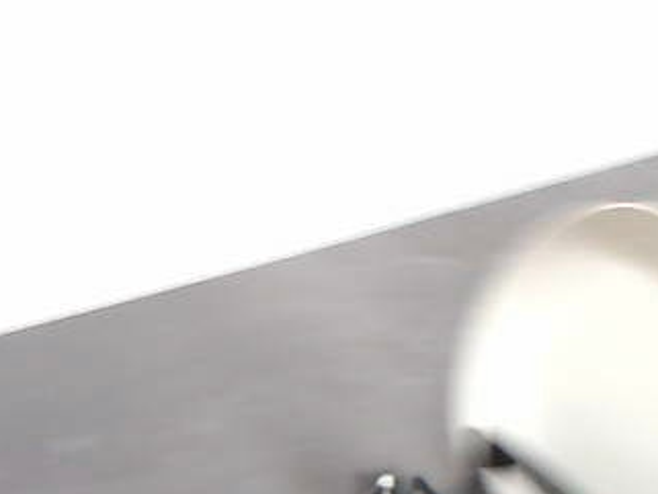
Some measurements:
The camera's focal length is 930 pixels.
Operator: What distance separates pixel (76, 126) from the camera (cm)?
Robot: 78 cm
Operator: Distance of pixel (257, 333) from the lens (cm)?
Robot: 73 cm
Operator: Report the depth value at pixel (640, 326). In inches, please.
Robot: 18 in
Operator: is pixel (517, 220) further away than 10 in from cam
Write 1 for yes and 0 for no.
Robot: 1
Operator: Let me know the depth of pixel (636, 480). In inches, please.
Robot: 17 in
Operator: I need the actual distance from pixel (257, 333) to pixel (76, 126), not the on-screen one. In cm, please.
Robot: 22 cm
